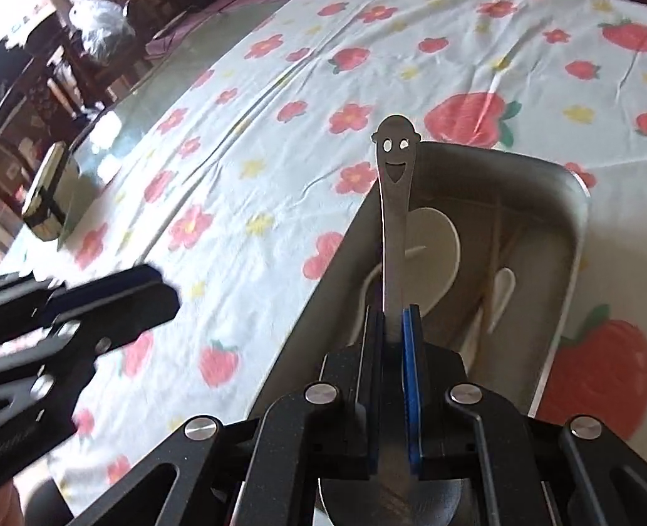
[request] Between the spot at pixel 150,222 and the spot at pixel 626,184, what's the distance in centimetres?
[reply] 44.4 cm.
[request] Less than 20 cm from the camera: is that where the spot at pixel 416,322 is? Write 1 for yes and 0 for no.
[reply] 1
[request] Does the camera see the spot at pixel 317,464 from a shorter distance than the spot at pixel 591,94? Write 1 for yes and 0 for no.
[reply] 1
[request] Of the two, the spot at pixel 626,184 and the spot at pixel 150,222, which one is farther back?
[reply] The spot at pixel 150,222.
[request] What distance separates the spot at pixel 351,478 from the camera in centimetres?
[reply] 7.3 cm.
